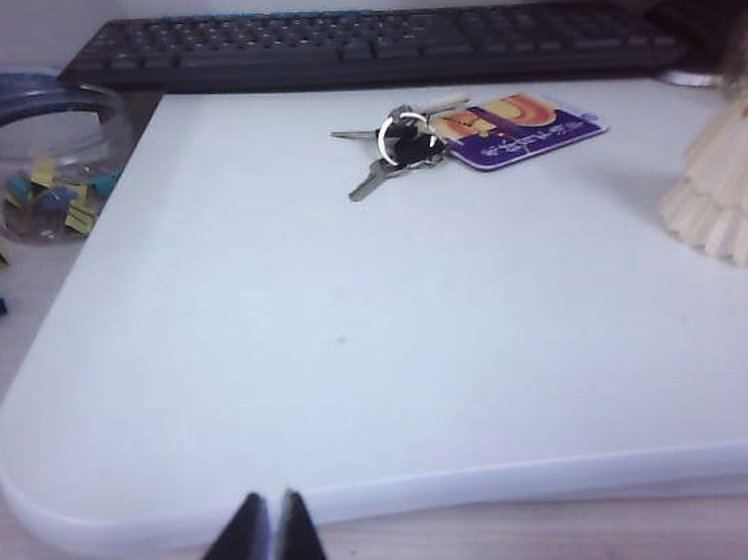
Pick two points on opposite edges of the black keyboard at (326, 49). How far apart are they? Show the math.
True span: about 43.3 cm
Edges: (74, 59), (673, 37)
Apparent span = sqrt((673 - 74)^2 + (59 - 37)^2) = 599 px
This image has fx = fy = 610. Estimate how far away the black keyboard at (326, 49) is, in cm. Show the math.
Distance = focal length * true span / apparent span = 610 * 43.3 / 599 = 44.1 cm
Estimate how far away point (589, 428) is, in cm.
20.6
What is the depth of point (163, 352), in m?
0.237
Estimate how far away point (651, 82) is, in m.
0.448
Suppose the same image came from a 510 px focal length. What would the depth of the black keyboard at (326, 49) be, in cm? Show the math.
Distance = focal length * true span / apparent span = 510 * 43.3 / 599 = 36.9 cm
